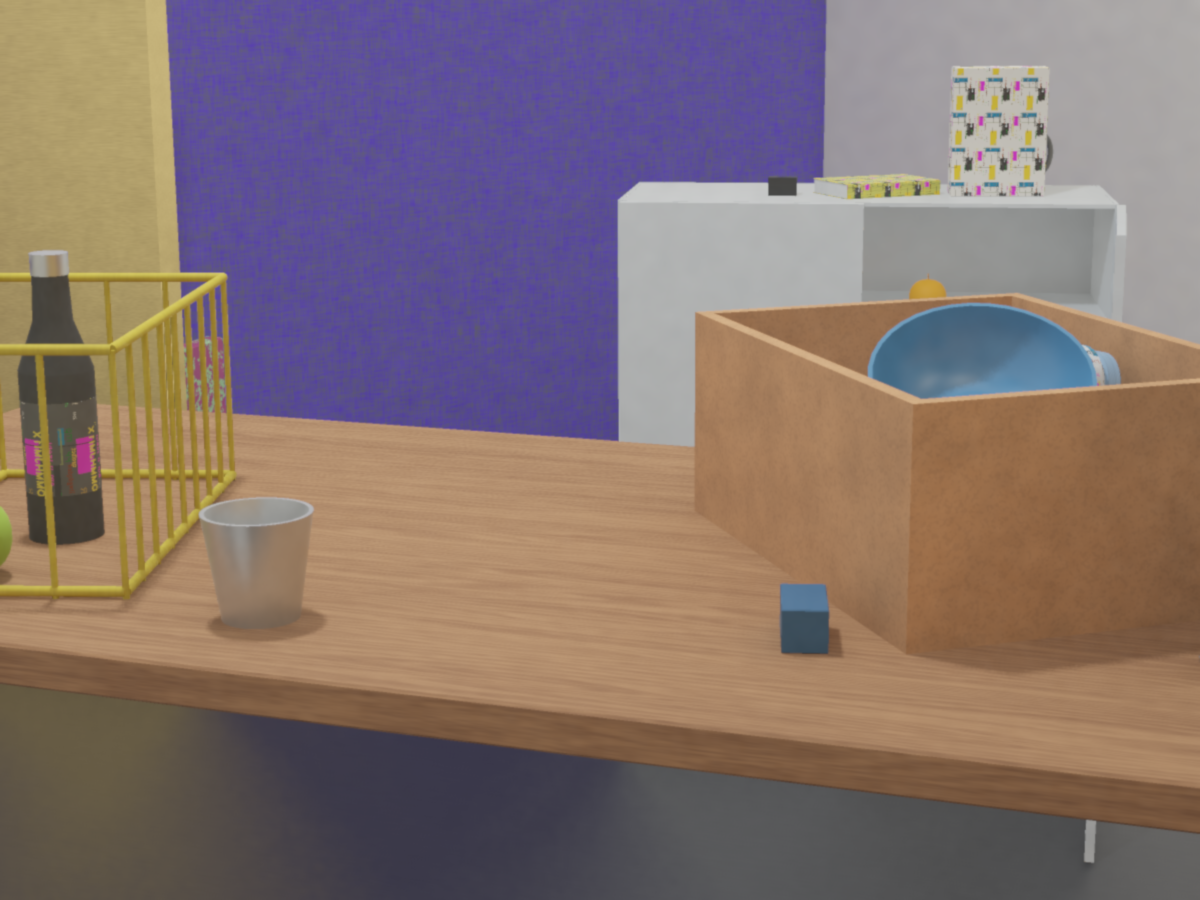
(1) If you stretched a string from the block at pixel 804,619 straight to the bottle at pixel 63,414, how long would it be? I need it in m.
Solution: roughly 0.63 m
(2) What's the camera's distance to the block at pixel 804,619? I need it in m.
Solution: roughly 1.35 m
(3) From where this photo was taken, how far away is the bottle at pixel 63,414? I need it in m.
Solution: roughly 1.61 m
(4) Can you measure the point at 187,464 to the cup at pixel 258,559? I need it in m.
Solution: roughly 0.53 m
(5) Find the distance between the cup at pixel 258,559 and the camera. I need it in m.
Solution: roughly 1.40 m
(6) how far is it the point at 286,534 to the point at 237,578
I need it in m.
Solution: roughly 0.05 m
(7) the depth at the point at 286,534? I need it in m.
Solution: roughly 1.40 m
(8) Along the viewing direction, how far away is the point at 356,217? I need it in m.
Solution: roughly 5.22 m
